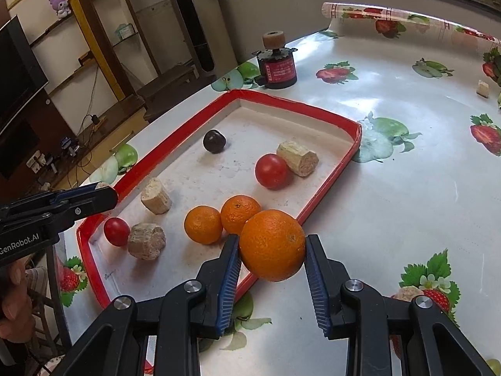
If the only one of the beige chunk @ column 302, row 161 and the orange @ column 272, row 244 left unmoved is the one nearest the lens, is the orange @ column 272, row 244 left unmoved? Yes.
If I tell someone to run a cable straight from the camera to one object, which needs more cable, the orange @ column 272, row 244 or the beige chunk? The beige chunk.
